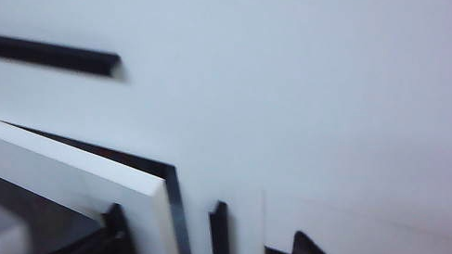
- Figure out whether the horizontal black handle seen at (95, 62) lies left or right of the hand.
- Should be left.
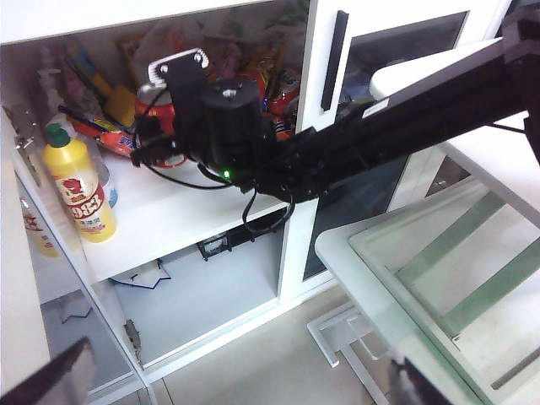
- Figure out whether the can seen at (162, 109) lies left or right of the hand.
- Should be left.
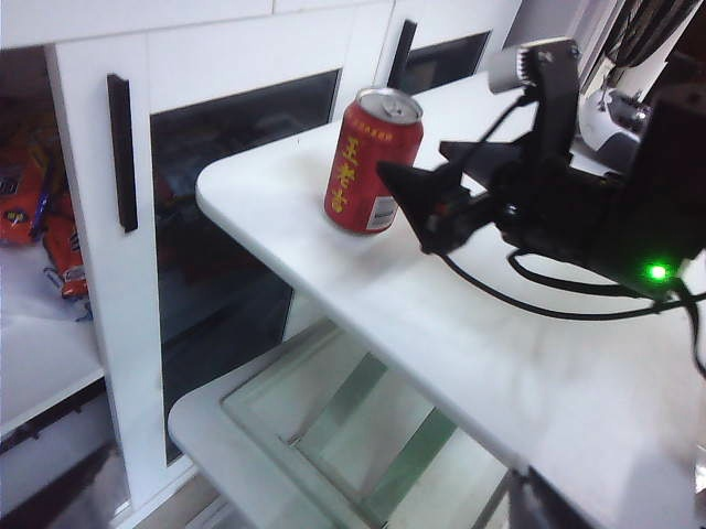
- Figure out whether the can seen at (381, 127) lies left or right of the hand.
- Should be right.
